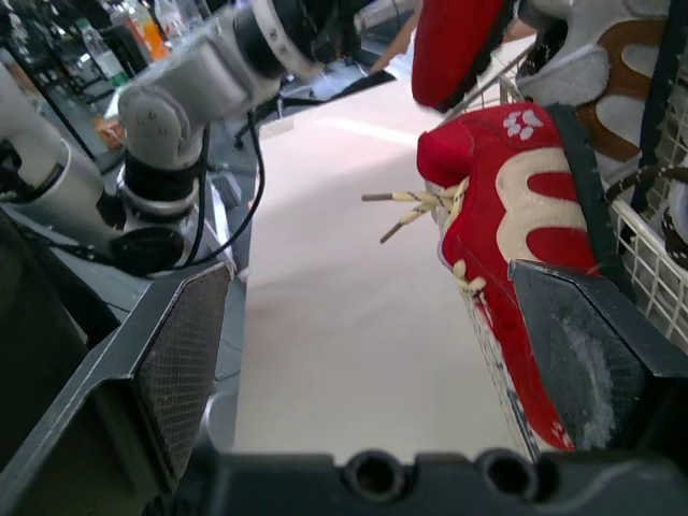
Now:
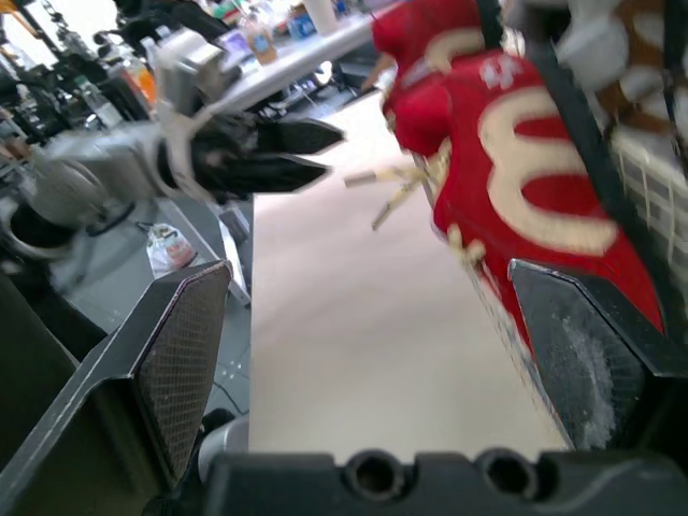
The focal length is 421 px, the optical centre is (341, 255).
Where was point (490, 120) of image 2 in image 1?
[508, 171]
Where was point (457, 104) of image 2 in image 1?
[479, 148]
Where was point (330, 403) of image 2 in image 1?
[318, 392]
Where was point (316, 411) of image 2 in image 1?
[304, 397]
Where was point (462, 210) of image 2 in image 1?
[470, 246]
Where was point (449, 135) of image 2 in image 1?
[468, 177]
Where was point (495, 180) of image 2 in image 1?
[503, 223]
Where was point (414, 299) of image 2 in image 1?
[406, 302]
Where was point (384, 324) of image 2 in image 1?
[375, 322]
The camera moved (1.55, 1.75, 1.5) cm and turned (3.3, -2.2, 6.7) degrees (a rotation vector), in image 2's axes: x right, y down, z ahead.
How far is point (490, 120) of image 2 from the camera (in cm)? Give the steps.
Same point in image 1: (508, 171)
Lens distortion: small
With the camera's turn undone = (508, 171) rotated by (-3.3, 2.2, -6.7) degrees = (515, 175)
Shift in y = 175 − 120 = 55 px
Pixels from centre = 175 − 255 = -80 px
Depth = (focal length × move down − pixels from centre × move ahead) ÷ shift = (421 × 1.75 − (-80) × 1.5) ÷ 55 = (736.75 − (-120)) ÷ 55 = 856.75 ÷ 55 = 15.6 cm
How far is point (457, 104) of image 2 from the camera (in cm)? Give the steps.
Same point in image 1: (479, 148)
Lens distortion: small
With the camera's turn undone = (479, 148) rotated by (-3.3, 2.2, -6.7) degrees = (483, 156)
Shift in y = 156 − 104 = 52 px
Pixels from centre = 156 − 255 = -99 px
Depth = (focal length × move down − pixels from centre × move ahead) ÷ shift = (421 × 1.75 − (-99) × 1.5) ÷ 52 = (736.75 − (-148.5)) ÷ 52 = 885.25 ÷ 52 = 17.0 cm
